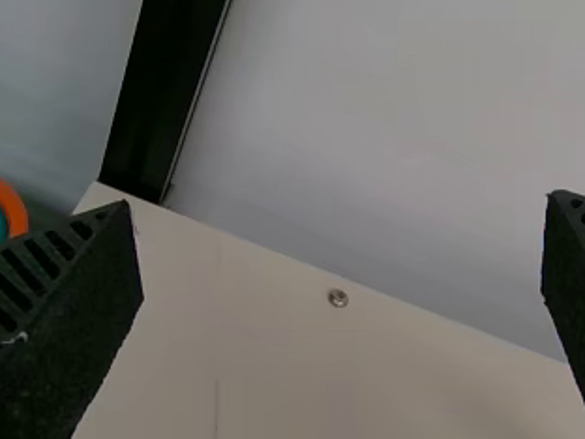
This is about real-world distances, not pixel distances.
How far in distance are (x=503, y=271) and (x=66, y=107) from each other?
32.0 centimetres

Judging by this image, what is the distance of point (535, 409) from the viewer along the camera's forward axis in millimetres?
485

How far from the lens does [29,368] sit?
10.0cm

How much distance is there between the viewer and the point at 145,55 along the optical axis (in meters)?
0.428

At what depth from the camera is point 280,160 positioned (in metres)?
0.499

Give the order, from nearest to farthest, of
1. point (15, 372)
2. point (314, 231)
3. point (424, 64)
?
point (15, 372), point (424, 64), point (314, 231)

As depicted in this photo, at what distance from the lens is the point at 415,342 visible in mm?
489

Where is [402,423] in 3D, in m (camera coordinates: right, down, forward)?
(0.068, 0.125, 0.444)

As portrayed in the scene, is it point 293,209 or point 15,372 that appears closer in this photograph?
point 15,372

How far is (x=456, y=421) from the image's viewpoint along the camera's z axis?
0.458m

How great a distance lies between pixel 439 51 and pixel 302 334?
194mm

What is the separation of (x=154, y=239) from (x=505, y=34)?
9.80 inches

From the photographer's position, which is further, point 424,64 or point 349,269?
point 349,269

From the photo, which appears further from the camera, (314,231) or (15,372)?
(314,231)

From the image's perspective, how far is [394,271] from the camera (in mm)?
541

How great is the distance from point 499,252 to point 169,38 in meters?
0.268

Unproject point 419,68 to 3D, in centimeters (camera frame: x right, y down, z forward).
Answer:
(7.8, -9.2, 44.3)

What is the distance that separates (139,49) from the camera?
1.398ft

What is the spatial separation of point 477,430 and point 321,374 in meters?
0.109

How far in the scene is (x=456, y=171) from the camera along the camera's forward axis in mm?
481

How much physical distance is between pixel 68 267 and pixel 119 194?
1.281ft

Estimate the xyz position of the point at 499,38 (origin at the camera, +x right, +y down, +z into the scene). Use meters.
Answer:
(0.123, -0.108, 0.423)

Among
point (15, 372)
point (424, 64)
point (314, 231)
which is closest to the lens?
point (15, 372)
